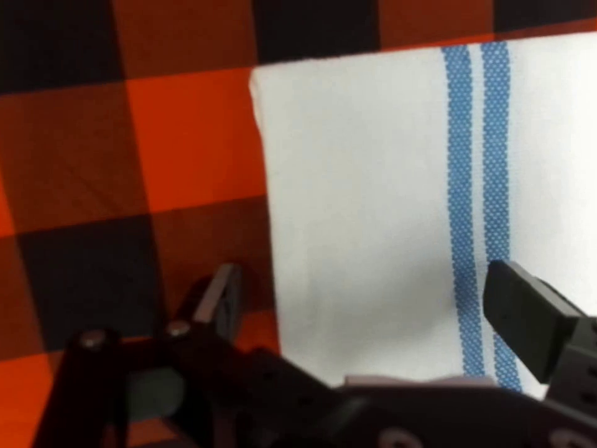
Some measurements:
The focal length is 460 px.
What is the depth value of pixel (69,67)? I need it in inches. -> 5.2 inches
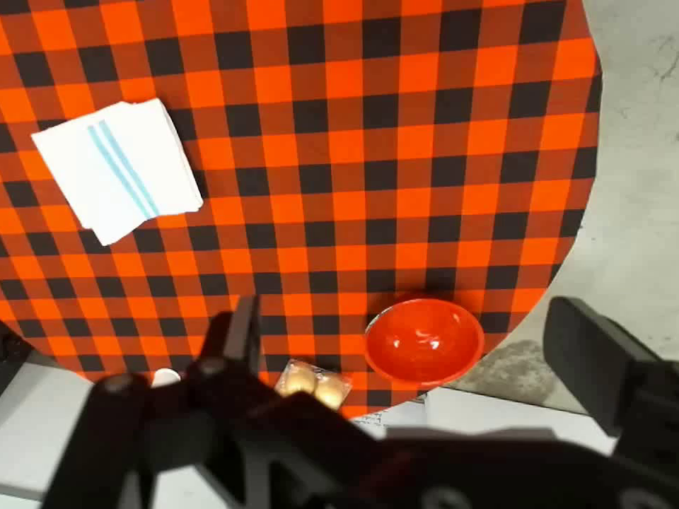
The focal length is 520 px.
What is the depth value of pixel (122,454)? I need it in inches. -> 3.4 inches
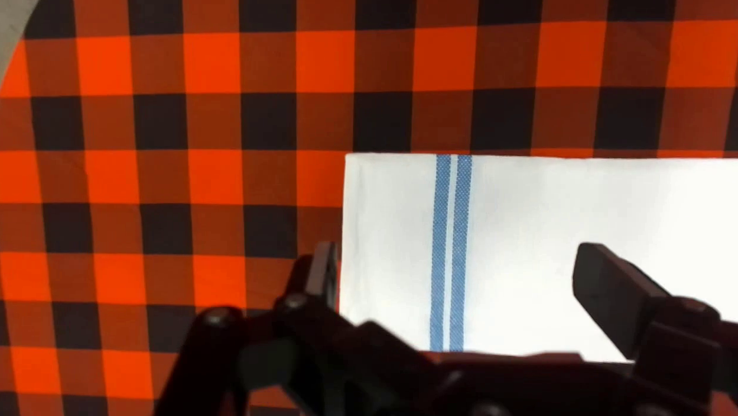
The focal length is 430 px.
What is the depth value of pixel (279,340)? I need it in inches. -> 4.4 inches
